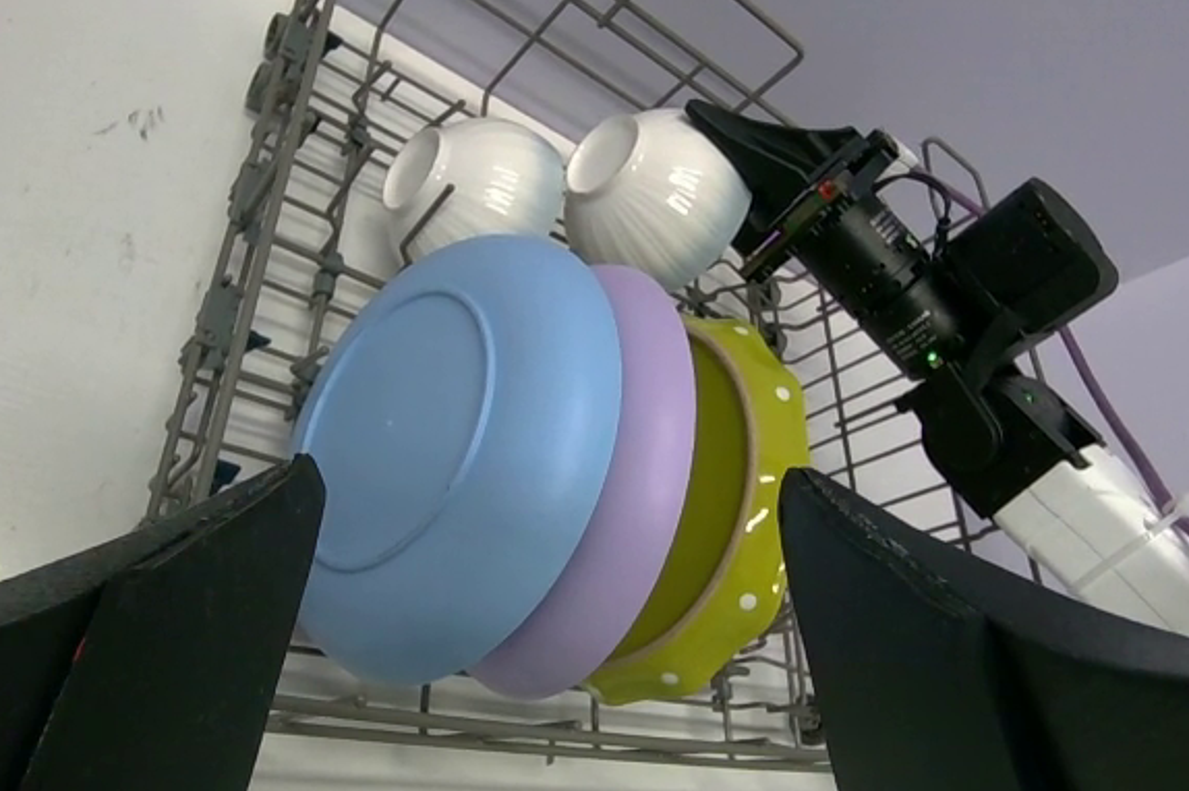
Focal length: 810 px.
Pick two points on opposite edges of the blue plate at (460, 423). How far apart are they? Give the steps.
Real size ≈ 17.5 cm
Opposite edges: (457, 243), (457, 669)
Apparent size = 669 − 243 = 426 px
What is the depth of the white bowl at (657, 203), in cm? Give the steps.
Real size ≈ 10.3 cm
Opposite edges: (585, 136), (709, 265)
Apparent size = √((709 − 585)² + (265 − 136)²) = 179 px
Depth = focal length × real size / apparent size = 810 × 10.3 / 179 = 46.6 cm
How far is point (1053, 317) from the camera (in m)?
0.421
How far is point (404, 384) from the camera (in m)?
0.334
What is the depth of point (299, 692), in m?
0.401
